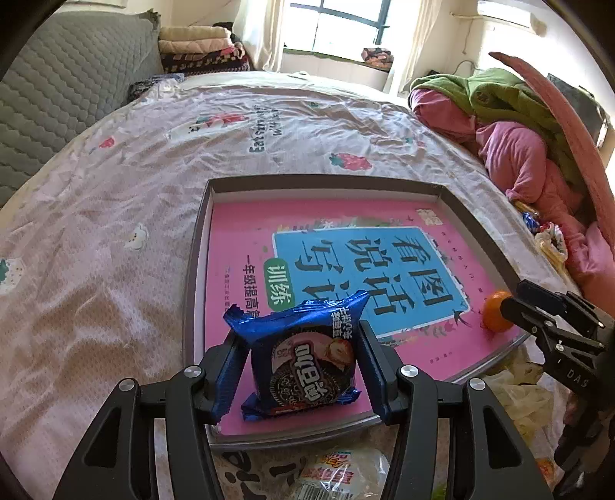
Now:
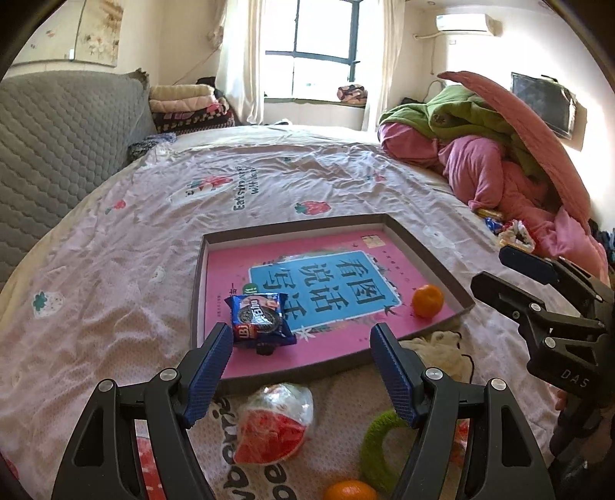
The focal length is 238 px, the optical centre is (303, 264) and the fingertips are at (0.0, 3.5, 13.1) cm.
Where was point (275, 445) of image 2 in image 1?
out of view
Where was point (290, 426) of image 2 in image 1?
out of view
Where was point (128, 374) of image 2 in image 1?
[95, 394]
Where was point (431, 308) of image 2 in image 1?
[505, 321]
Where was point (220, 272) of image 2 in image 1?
[229, 236]
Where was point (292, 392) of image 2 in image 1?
[363, 470]
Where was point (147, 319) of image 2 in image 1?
[117, 310]
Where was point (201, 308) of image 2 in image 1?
[200, 294]
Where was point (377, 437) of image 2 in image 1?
out of view
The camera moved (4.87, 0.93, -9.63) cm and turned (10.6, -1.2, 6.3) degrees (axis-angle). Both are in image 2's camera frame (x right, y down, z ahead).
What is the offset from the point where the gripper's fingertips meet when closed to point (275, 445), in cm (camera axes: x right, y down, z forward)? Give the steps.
Same point in image 1: out of view, so can't triangulate
Depth ≈ 11.4 cm
Right of the camera ≈ -1.8 cm
Down from the camera ≈ 11.1 cm
Offset = (right, down, depth) − fingertips = (-1.8, 11.1, 11.4) − (0.0, 3.5, 13.1) = (-1.8, 7.6, -1.7) cm
Between the fingers? no
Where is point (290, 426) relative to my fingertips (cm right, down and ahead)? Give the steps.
Same point in image 1: out of view, so can't triangulate
Depth ≈ 12.3 cm
Right of the camera ≈ -0.8 cm
Down from the camera ≈ 10.1 cm
Offset = (right, down, depth) − fingertips = (-0.8, 10.1, 12.3) − (0.0, 3.5, 13.1) = (-0.8, 6.6, -0.8) cm
Between the fingers? no
